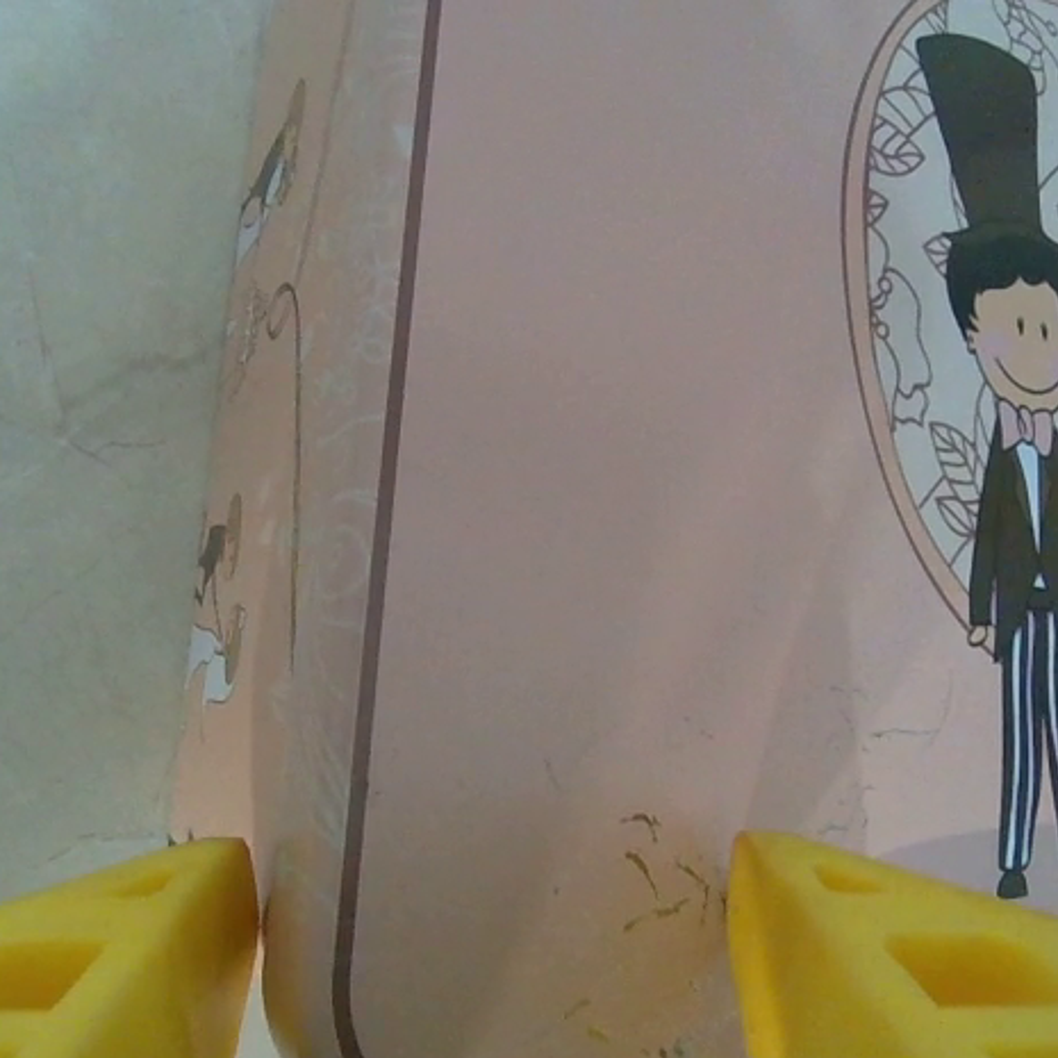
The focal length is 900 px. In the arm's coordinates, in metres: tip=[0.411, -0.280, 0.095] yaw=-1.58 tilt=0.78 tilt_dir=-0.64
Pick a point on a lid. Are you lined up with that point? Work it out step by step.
Lid: pixel (631, 458)
Where the gripper would land, going straight down: (488, 887)
Offset right in the image ≈ 0.010 m
Offset up in the image ≈ 0.044 m
Image right, in the arm's axes = (cos(yaw), sin(yaw)) = (cos(-1.58), sin(-1.58)) = (-0.009, -1.000)
Image up, in the arm's axes = (-sin(yaw), cos(yaw)) = (1.000, -0.009)
Move = offset right · image right + offset up · image up = 0.010 · (-0.009, -1.000) + 0.044 · (1.000, -0.009) = (0.044, -0.010) m
Goal = tip + move = (0.411, -0.280) + (0.044, -0.010) = (0.455, -0.290) m
Distance to move = √(0.044² + (-0.010)²) = 0.045 m
Lined up (within 0.02 m)? 0.045 ≥ 0.02, so no
